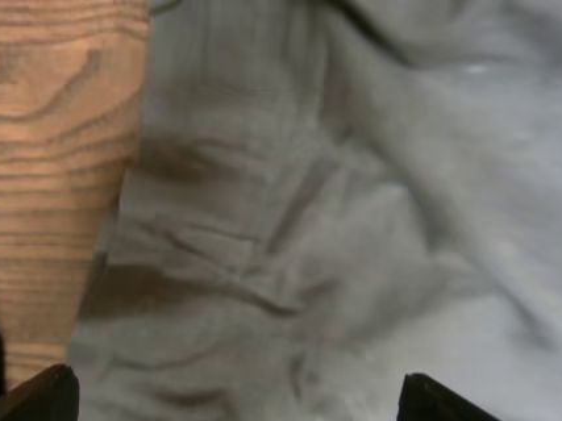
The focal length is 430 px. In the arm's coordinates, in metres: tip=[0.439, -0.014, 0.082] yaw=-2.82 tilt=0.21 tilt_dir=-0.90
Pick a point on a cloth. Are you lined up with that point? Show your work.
Cloth: pixel (387, 219)
Going straight down, the gripper lands at: (253, 270)
Error right in the picture ≈ 0.051 m
Error up in the picture ≈ 0.023 m
Picture right, in the arm's axes = (cos(yaw), sin(yaw)) = (cos(-2.82), sin(-2.82)) = (-0.949, -0.316)
Picture up, in the arm's axes = (-sin(yaw), cos(yaw)) = (0.316, -0.949)
Move = error right · picture right + error up · picture up = 0.051 · (-0.949, -0.316) + 0.023 · (0.316, -0.949) = (-0.041, -0.038) m
Goal = tip + move = (0.439, -0.014) + (-0.041, -0.038) = (0.398, -0.052) m
Distance to move = √((-0.041)² + (-0.038)²) = 0.056 m
Lined up (within 0.02 m)? 0.056 ≥ 0.02, so no
